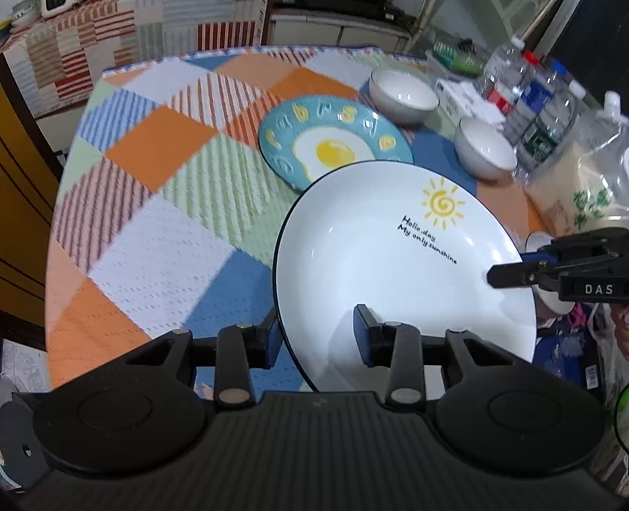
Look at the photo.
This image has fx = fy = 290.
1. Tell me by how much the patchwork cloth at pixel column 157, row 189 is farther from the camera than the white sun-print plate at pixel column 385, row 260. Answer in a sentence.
Taking the white sun-print plate at pixel column 385, row 260 as the reference, the patchwork cloth at pixel column 157, row 189 is farther away by 109 mm.
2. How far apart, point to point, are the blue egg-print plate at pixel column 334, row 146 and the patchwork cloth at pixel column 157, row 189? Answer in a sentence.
The blue egg-print plate at pixel column 334, row 146 and the patchwork cloth at pixel column 157, row 189 are 231 mm apart.
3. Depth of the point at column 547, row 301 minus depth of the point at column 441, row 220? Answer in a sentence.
Compared with the point at column 441, row 220, the point at column 547, row 301 is farther from the lens by 51 mm.
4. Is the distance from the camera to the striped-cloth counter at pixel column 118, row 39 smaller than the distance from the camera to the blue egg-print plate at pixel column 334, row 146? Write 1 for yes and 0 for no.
0
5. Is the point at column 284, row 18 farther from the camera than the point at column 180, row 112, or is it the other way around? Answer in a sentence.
Of the point at column 284, row 18 and the point at column 180, row 112, the more distant from the viewpoint is the point at column 284, row 18.
